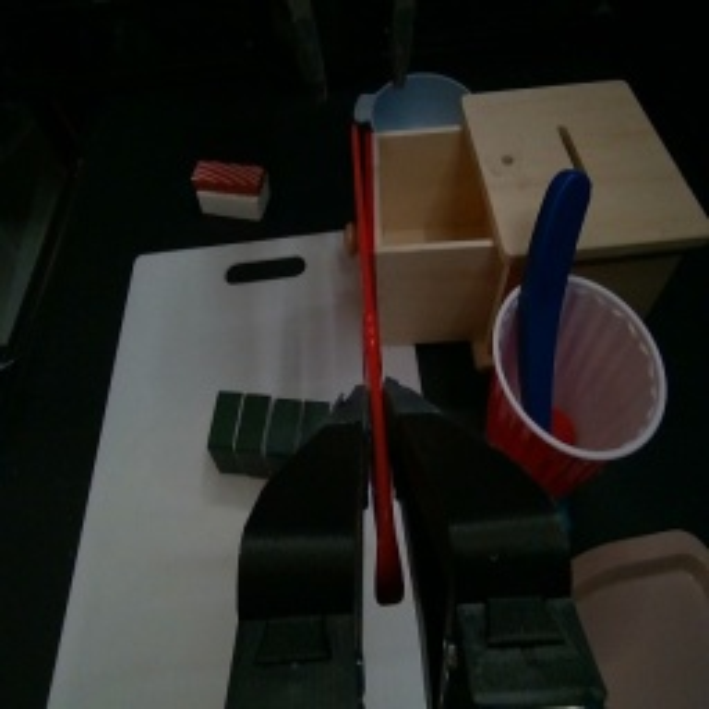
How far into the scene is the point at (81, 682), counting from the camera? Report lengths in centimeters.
roughly 28cm

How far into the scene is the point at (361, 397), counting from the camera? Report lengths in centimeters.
roughly 13cm

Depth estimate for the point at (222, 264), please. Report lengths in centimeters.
roughly 45cm

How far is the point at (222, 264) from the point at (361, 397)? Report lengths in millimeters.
roughly 359mm

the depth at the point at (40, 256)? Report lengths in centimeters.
roughly 45cm

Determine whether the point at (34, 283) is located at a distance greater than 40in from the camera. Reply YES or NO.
NO

